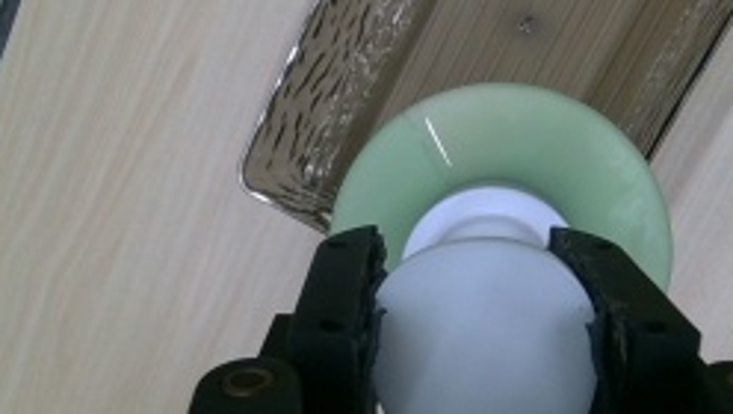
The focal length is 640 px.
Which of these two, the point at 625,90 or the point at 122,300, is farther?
the point at 122,300

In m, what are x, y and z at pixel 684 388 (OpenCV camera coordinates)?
(0.039, 0.022, 0.075)

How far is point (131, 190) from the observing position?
0.395m

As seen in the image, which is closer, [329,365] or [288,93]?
[329,365]

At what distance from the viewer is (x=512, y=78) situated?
0.333 m

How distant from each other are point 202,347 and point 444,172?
0.916ft

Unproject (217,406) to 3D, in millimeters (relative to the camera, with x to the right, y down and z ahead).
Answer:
(-16, 22, 69)

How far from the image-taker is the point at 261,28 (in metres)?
0.366

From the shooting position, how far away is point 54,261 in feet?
1.351

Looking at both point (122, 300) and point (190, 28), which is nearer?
point (190, 28)

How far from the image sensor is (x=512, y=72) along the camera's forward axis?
0.332m

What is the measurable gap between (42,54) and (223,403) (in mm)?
391

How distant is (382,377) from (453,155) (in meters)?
0.076

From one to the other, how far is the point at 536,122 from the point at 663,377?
8.3cm

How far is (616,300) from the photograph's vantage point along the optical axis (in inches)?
3.30

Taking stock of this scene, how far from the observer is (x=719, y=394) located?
0.223 feet

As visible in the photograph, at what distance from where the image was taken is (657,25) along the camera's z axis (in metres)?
0.314
